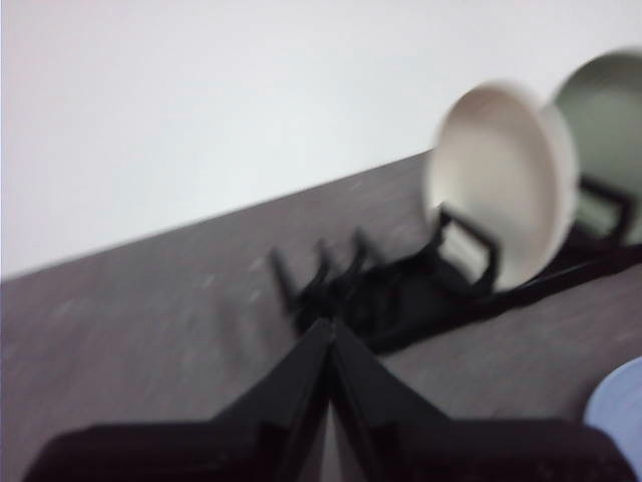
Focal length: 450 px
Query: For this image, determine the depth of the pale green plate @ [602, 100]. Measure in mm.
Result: 490 millimeters
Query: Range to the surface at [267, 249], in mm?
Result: 620 millimeters
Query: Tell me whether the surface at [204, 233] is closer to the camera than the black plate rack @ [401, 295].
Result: nope
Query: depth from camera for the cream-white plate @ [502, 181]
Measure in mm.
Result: 449 millimeters
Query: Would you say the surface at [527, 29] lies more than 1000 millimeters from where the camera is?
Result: nope
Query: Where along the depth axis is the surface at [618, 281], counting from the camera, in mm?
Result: 450 millimeters
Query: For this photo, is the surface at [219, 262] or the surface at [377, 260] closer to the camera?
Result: the surface at [377, 260]
